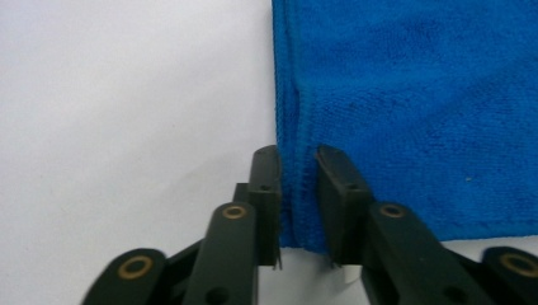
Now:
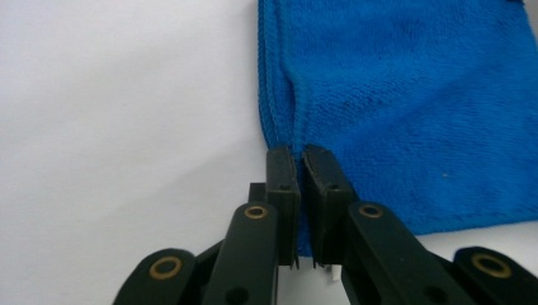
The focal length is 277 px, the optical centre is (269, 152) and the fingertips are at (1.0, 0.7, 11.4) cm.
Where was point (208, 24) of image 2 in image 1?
[234, 40]
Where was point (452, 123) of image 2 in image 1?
[480, 123]
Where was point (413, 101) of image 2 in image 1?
[437, 100]
